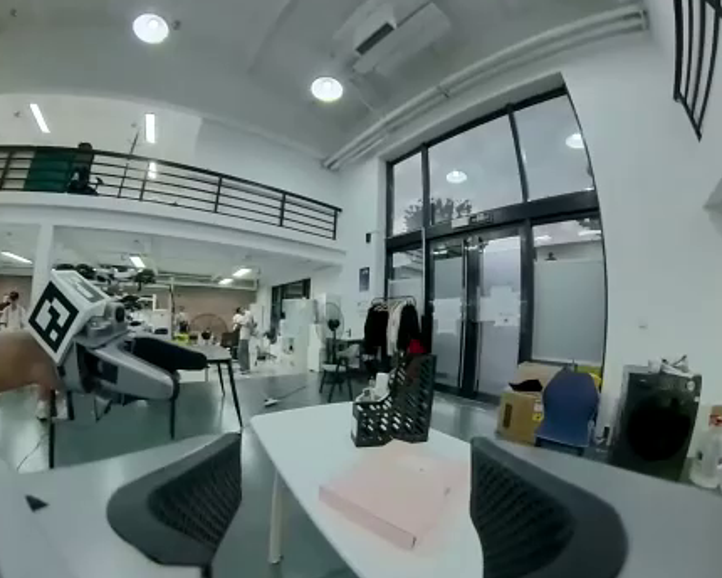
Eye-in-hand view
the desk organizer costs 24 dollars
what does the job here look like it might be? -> it looks like something to do with putting the flat pink item into the black open-sided holder.
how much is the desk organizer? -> the desk organizer costs 24 dollars.
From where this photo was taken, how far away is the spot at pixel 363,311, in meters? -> 4.96
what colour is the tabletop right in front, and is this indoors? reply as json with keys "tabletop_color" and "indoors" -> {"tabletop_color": "white", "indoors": true}
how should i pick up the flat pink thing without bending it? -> grip it gently by an edge
